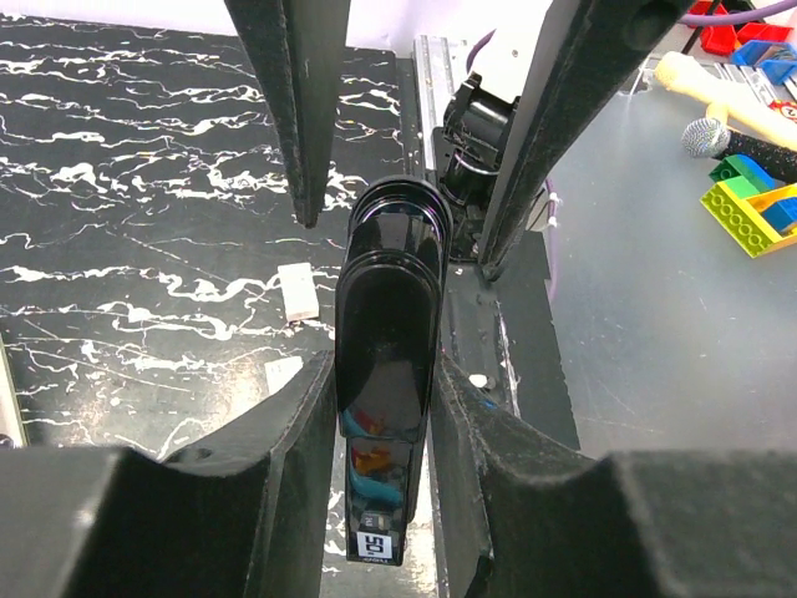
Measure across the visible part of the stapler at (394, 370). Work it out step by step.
Real size ≈ 2.6 cm
Opposite edges: (336, 363), (432, 375)
Size in pixels = √((432 - 336)² + (375 - 363)²) = 97 px
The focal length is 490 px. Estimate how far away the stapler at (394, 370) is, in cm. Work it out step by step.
Distance from the camera = focal length × real size / size in pixels = 490 × 2.6 / 97 = 13.1 cm
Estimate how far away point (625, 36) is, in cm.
9.4
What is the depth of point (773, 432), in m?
0.47
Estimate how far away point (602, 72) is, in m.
0.10
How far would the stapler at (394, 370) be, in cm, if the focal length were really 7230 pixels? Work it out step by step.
Distance from the camera = focal length × real size / size in pixels = 7230 × 2.6 / 97 = 193.8 cm
